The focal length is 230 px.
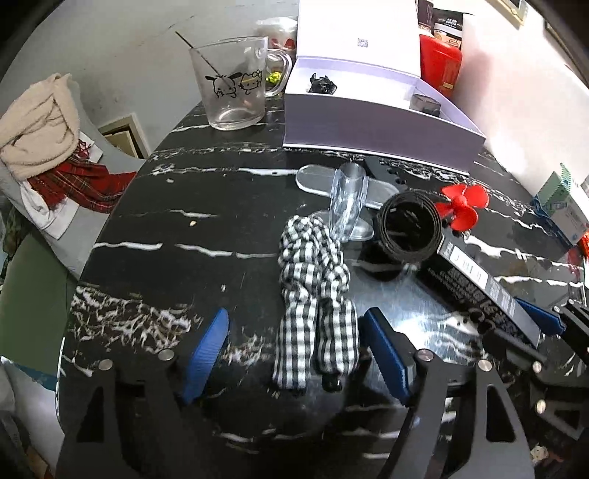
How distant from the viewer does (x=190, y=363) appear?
68mm

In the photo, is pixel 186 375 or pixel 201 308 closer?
pixel 186 375

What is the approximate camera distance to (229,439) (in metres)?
0.085

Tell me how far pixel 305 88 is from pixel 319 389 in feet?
1.305

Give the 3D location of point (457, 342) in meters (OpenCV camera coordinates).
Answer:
(0.108, 0.061, 0.111)

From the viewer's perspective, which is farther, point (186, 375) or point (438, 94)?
point (438, 94)

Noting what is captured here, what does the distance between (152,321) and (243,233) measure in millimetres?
87

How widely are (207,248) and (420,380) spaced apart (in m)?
0.145

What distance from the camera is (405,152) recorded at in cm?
20.1

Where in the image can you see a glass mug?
(236, 92)

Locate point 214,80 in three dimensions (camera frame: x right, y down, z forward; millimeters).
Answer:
(-80, -170, 171)

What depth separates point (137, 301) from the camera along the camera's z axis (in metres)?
0.125

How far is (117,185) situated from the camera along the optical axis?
56.9 centimetres

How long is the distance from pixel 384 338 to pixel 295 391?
54mm

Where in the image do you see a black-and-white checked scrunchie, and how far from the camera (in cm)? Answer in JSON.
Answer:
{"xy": [317, 295], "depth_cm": 11.2}

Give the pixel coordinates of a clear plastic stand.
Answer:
(346,199)

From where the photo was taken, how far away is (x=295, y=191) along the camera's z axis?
0.177 m

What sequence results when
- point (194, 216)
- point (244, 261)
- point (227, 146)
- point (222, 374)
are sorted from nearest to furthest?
point (222, 374), point (244, 261), point (194, 216), point (227, 146)

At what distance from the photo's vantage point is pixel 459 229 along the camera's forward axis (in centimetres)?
13.7

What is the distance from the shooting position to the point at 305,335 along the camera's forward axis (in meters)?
0.102
